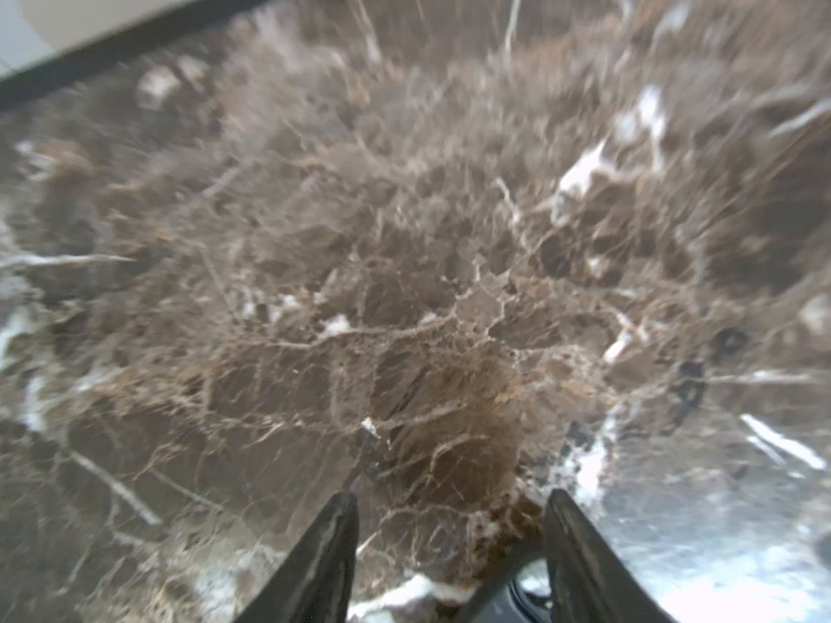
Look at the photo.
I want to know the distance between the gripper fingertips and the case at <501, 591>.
approx. 41mm
